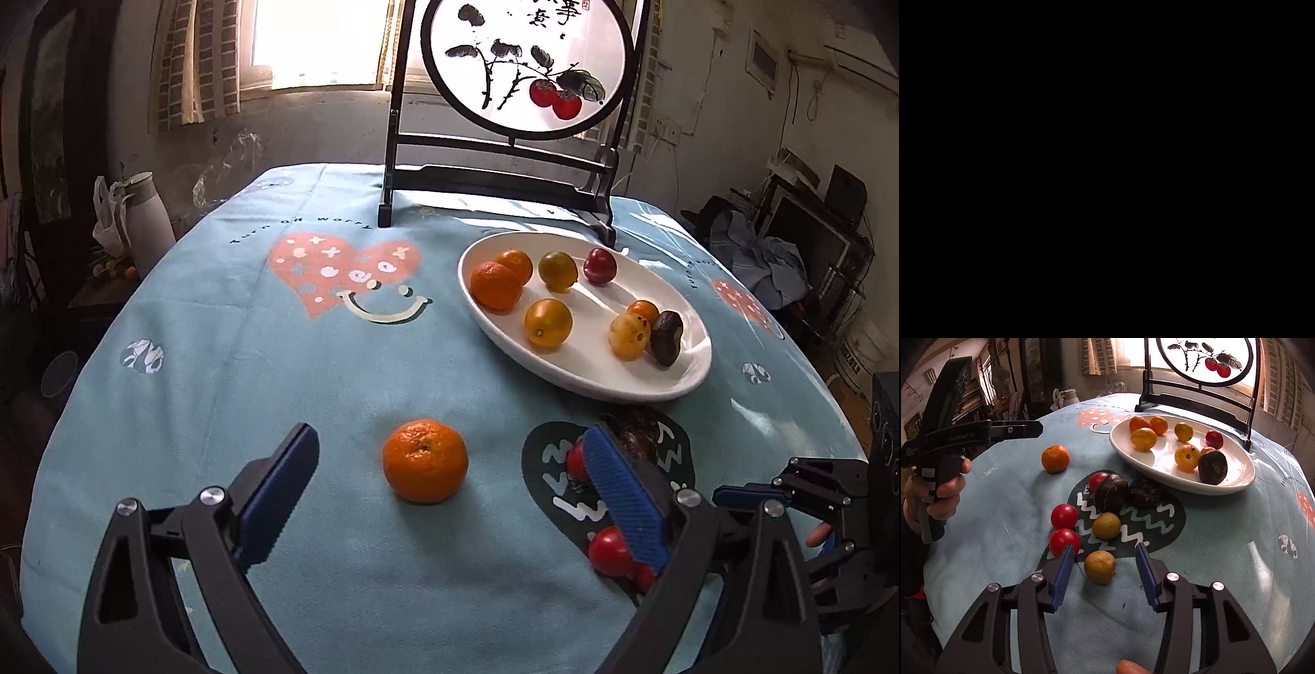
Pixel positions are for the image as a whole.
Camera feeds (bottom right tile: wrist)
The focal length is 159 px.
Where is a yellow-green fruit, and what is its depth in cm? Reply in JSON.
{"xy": [1100, 567], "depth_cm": 11.9}
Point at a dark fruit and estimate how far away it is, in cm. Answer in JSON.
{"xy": [1111, 493], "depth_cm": 15.6}
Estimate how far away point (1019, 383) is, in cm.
128.3
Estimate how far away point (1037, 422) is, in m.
0.135
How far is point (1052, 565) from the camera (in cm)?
8.9
